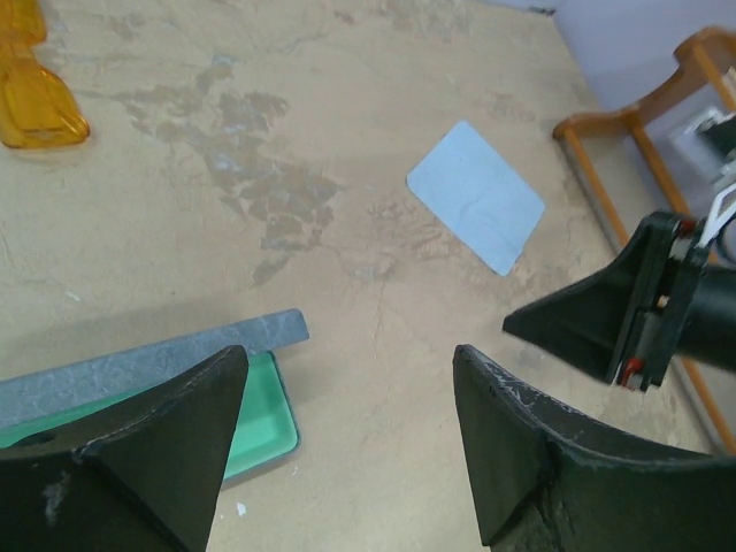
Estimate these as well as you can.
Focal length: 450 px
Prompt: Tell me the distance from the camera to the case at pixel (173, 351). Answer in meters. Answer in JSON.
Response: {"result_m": 0.194}

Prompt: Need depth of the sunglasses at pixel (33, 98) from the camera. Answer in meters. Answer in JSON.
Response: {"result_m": 0.278}

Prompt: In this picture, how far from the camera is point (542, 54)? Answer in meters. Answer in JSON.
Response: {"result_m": 0.634}

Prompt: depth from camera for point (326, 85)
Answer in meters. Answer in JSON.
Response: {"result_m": 0.413}

